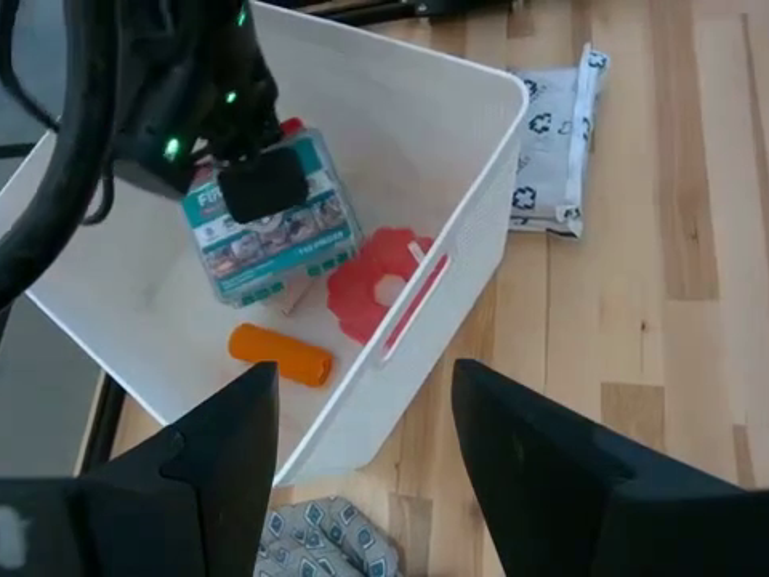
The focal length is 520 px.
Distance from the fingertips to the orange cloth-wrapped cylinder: 422 millimetres.
